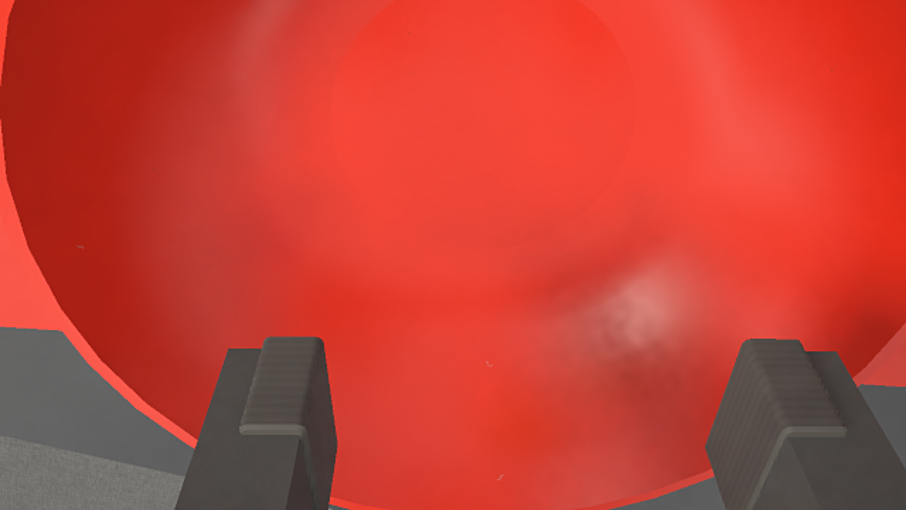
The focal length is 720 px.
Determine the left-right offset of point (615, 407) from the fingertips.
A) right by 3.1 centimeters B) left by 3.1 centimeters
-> A
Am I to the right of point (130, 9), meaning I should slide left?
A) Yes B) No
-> A
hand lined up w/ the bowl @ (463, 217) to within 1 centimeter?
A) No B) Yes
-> A
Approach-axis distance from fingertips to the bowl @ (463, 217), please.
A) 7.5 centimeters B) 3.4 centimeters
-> A
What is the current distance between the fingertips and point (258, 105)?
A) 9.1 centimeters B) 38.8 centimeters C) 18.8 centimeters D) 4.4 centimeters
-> A
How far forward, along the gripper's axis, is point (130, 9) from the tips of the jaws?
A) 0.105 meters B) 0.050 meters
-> B
